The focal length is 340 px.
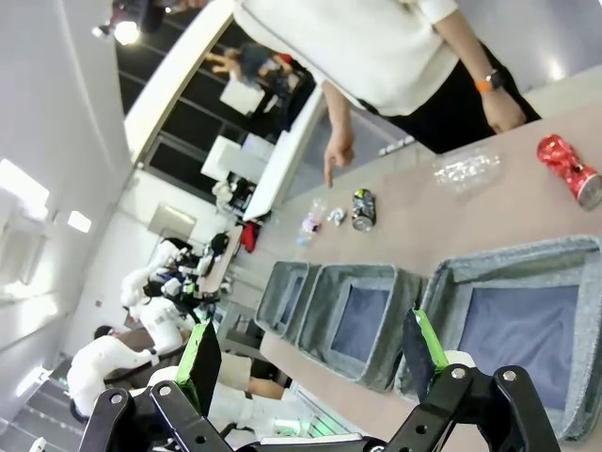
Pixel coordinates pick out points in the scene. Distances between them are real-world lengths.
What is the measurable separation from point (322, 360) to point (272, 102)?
486.4cm

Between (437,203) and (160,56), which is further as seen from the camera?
(160,56)

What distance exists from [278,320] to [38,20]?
2340mm

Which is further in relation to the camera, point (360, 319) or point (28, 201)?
point (28, 201)

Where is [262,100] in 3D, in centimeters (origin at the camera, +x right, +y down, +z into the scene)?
(-54.6, -204.7, 504.2)

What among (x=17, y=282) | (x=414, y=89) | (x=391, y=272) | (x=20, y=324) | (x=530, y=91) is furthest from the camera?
(x=20, y=324)

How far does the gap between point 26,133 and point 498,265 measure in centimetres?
296.5

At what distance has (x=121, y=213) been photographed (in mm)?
5727

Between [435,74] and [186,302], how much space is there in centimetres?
98.2

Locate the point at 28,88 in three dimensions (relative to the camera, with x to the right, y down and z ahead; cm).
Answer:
(-192.5, -103.5, 174.6)

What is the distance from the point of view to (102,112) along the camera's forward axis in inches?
133.70

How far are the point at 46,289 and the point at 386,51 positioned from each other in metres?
4.493

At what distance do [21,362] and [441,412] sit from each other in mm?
4860

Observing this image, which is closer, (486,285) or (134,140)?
(486,285)

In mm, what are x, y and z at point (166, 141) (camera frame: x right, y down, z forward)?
(-2321, -1603, 5616)

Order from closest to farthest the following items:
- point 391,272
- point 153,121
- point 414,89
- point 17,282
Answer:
point 391,272 < point 414,89 < point 17,282 < point 153,121

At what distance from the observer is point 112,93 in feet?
11.302

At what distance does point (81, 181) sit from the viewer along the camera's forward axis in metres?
3.660

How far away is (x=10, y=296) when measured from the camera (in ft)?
8.083

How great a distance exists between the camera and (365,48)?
0.654m

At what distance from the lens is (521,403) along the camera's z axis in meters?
0.073

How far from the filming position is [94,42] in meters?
2.377

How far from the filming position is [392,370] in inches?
21.74
